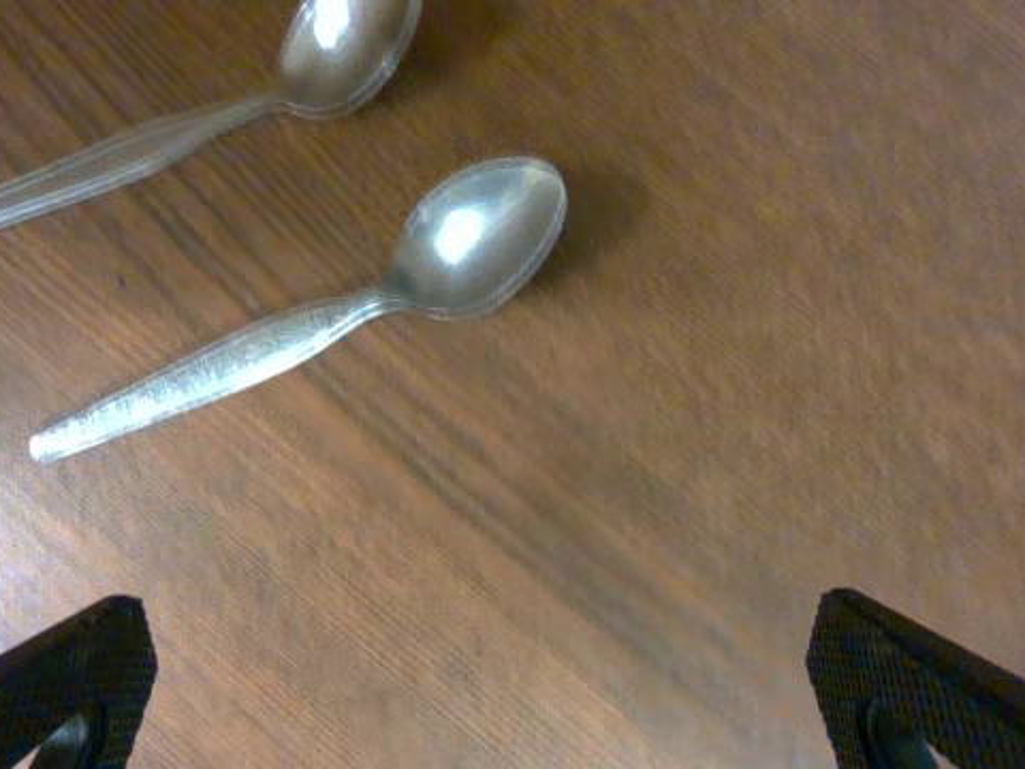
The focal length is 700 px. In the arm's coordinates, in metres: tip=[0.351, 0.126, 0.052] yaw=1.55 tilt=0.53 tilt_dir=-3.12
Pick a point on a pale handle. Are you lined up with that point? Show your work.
Pale handle: at (131, 157)
Going straight down, the gripper lands at: (488, 555)
Error right in the picture ≈ -0.085 m
Error up in the picture ≈ 0.091 m
Picture right, in the arm's axes = (cos(yaw), sin(yaw)) = (cos(1.55), sin(1.55)) = (0.021, 1.000)
Picture up, in the arm's axes = (-sin(yaw), cos(yaw)) = (-1.000, 0.021)
Move = error right * picture right + error up * picture up = -0.085 * (0.021, 1.000) + 0.091 * (-1.000, 0.021) = (-0.093, -0.083) m
New position = tip + move = (0.351, 0.126) + (-0.093, -0.083) = (0.258, 0.043) m
Distance to move = sqrt((-0.093)^2 + (-0.083)^2) = 0.125 m
Lined up (within 0.02 m)? 0.125 >= 0.02, so no
